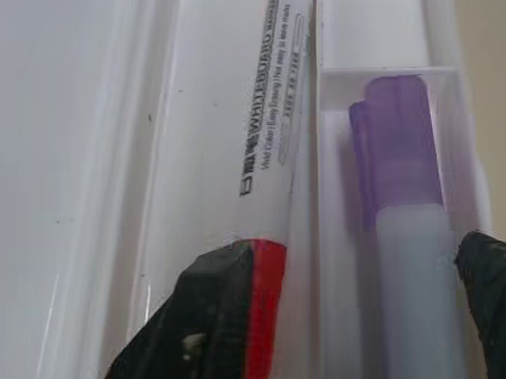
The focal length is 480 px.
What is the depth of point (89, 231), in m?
0.130
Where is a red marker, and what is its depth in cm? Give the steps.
Pixel: (276, 114)
Edge pixels: (244, 161), (293, 167)
Size in the image = √((293 − 244)² + (167 − 161)²) = 49 px
Actual size ≈ 1.3 cm
Depth = focal length × actual size ÷ size in the image = 480 × 1.3 ÷ 49 = 12.7 cm
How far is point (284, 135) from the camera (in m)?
0.123
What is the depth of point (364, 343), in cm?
11.7
